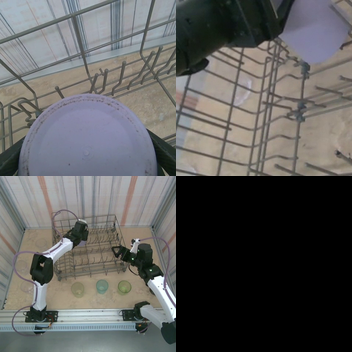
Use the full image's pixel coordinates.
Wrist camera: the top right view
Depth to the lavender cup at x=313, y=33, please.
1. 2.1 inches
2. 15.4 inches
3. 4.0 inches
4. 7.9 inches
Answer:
2
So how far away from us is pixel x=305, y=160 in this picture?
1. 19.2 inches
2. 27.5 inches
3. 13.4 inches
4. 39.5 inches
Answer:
1
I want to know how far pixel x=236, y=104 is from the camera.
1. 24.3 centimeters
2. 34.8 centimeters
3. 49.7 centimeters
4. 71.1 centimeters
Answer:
4
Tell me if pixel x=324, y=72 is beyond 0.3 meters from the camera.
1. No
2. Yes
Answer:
2
